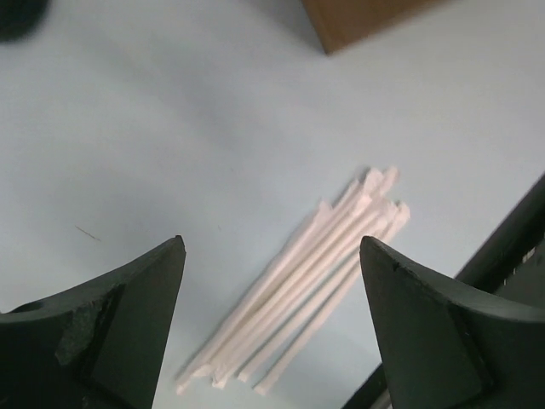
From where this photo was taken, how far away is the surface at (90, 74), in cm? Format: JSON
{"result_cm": 27.9}
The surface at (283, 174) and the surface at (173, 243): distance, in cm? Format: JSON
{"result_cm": 17.3}
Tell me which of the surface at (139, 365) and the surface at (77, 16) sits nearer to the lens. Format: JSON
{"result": "surface at (139, 365)"}
